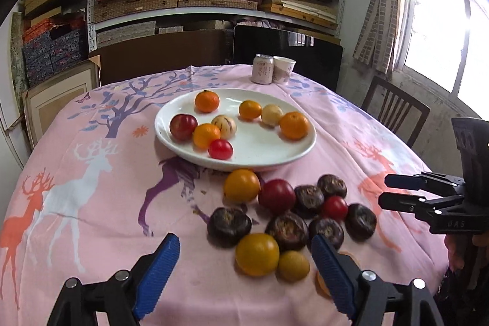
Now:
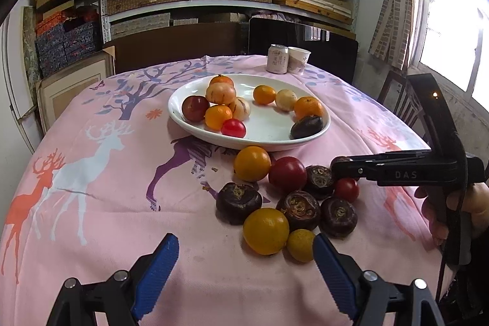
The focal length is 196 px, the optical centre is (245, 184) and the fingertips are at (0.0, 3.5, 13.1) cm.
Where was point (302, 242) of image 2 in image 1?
[292, 262]
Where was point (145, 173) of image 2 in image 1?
[135, 196]
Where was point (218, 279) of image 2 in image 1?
[214, 300]
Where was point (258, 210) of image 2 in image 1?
[247, 235]
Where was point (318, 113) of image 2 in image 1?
[304, 129]
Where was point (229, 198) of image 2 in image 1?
[220, 224]
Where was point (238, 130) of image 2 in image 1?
[226, 150]
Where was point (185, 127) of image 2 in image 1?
[173, 149]
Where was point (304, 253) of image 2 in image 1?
[294, 273]
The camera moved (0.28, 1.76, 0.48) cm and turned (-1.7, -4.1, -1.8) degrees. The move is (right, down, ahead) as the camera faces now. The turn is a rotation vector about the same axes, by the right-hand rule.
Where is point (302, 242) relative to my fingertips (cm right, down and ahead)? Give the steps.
Match in image 1: (292, 262)
Lens distortion: too large to triangulate
Depth ≈ 14.4 cm
Right of the camera ≈ 4.5 cm
Down from the camera ≈ 4.5 cm
From the fingertips = (right, down, depth) - fingertips = (4.5, 4.5, 14.4) - (0.0, 3.5, 13.1) = (4.5, 1.0, 1.3) cm
Between the fingers? maybe
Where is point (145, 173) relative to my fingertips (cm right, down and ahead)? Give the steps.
Match in image 1: (135, 196)
Lens distortion: too large to triangulate
Depth ≈ 20.9 cm
Right of the camera ≈ -11.8 cm
Down from the camera ≈ -1.3 cm
From the fingertips = (right, down, depth) - fingertips = (-11.8, -1.3, 20.9) - (0.0, 3.5, 13.1) = (-11.8, -4.8, 7.8) cm
Between the fingers? no
